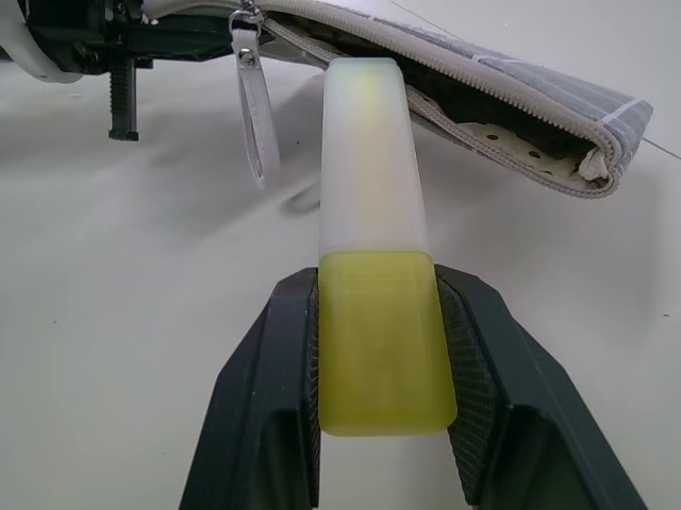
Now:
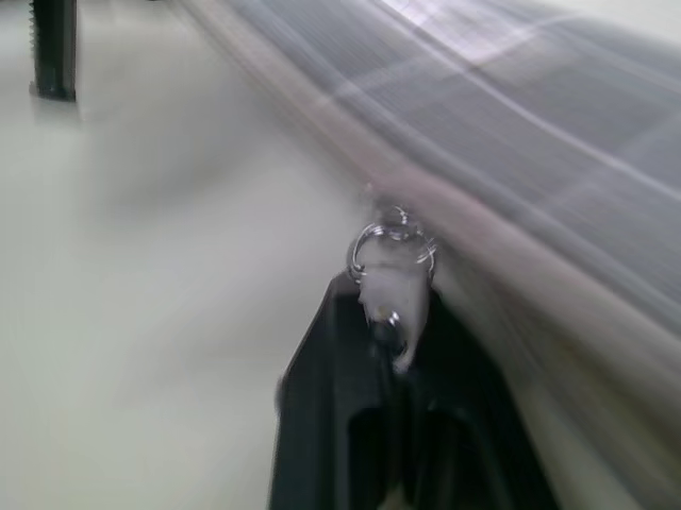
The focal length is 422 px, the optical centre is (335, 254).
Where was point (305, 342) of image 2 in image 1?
on the gripper
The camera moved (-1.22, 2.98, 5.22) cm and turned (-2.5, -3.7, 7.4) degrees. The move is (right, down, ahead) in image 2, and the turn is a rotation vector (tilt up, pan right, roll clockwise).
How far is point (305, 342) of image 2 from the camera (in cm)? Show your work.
Same point in image 1: it moves with the camera, so can't triangulate
Estimated depth: about 6.7 cm
